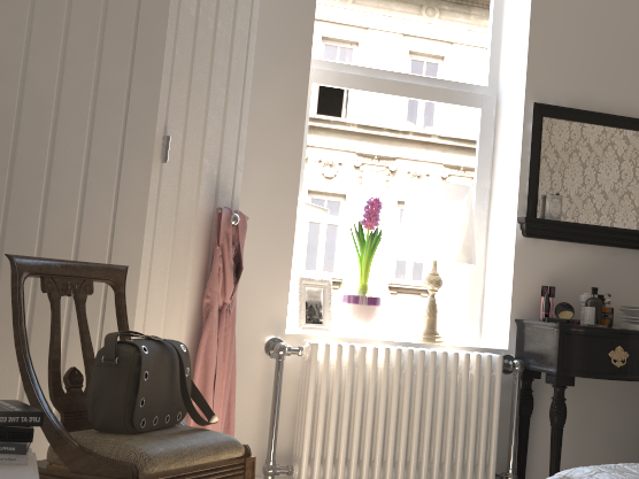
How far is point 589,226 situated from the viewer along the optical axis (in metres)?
4.25

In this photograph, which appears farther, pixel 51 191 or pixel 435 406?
pixel 435 406

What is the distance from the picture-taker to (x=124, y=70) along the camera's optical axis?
10.2ft

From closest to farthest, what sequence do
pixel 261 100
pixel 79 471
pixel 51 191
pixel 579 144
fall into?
pixel 79 471
pixel 51 191
pixel 261 100
pixel 579 144

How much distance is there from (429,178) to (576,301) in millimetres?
810

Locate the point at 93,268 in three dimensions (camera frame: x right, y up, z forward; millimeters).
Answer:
(-628, -78, 2851)

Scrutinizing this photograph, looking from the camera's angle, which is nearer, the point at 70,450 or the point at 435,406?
the point at 70,450

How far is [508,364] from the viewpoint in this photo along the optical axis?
13.4ft

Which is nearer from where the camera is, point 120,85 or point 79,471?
point 79,471

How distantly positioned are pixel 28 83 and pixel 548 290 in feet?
7.57

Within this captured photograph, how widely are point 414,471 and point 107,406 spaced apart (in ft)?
5.66

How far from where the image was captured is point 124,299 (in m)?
2.93

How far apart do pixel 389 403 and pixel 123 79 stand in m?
1.62

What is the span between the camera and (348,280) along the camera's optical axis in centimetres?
427

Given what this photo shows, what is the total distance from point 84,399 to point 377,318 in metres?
1.61

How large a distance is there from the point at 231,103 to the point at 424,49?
4.13 ft

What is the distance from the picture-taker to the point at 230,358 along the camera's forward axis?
3.54 metres

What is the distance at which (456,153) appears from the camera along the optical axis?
174 inches

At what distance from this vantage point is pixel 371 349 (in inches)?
152

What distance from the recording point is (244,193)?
3.89 m

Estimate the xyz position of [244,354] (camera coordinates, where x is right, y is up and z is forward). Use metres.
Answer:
(-0.28, -0.43, 3.87)

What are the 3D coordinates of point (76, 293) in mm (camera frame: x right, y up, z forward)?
(-658, -144, 2780)

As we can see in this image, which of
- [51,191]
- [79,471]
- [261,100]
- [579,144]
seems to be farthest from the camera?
[579,144]
